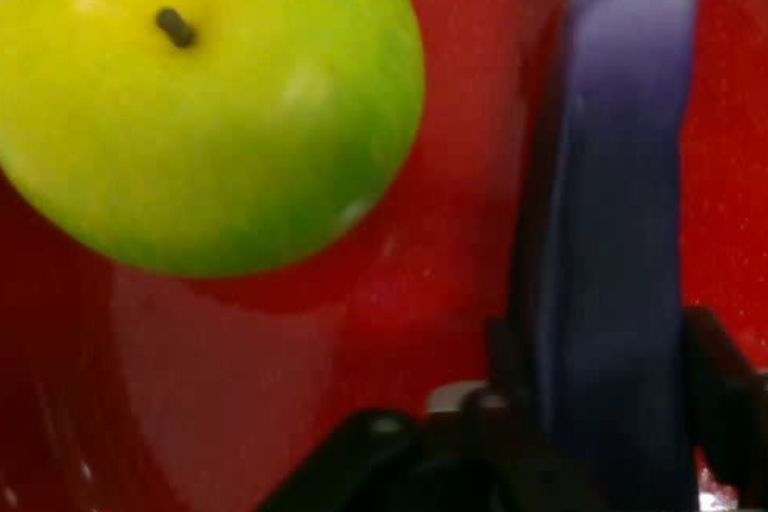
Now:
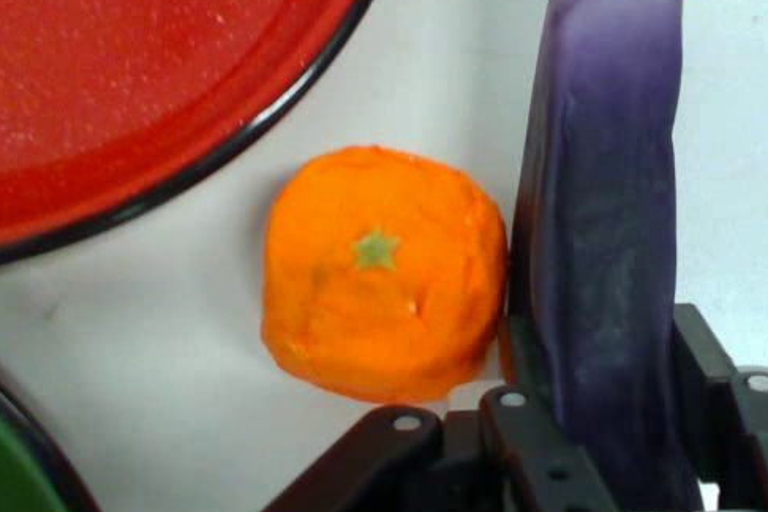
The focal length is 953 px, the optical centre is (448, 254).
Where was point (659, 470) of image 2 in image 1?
moved
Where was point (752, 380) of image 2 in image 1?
moved
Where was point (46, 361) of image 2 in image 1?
out of view
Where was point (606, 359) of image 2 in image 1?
moved
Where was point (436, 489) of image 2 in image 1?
moved
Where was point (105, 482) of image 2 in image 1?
out of view
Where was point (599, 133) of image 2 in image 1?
moved
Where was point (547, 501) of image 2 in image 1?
on the gripper
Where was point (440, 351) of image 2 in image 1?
out of view
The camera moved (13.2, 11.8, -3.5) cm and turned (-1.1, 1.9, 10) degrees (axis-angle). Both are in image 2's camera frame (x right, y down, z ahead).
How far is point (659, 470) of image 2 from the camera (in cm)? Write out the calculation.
Same point in image 1: it moved, so can't triangulate
Depth ≈ 17.8 cm
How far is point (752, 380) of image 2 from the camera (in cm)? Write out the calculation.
Same point in image 1: it moved, so can't triangulate
Depth ≈ 15.4 cm
